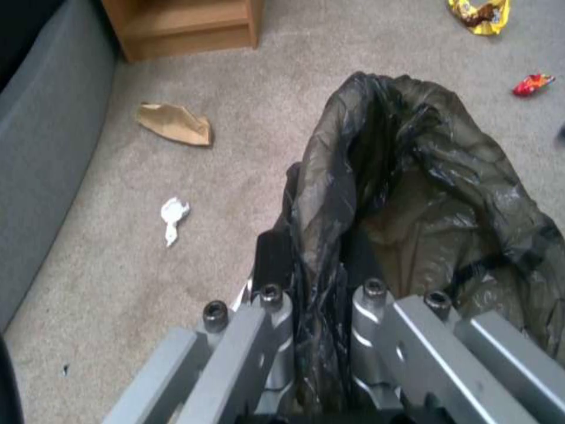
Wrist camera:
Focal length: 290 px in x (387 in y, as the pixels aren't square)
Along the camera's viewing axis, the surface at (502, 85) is 64 centimeters out.
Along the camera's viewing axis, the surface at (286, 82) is 74 centimeters out.
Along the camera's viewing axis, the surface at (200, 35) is 84 centimeters out.
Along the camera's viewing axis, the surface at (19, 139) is 53 centimeters out.
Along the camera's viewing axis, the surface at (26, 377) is 48 centimeters out.
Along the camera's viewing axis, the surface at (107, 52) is 80 centimeters out.
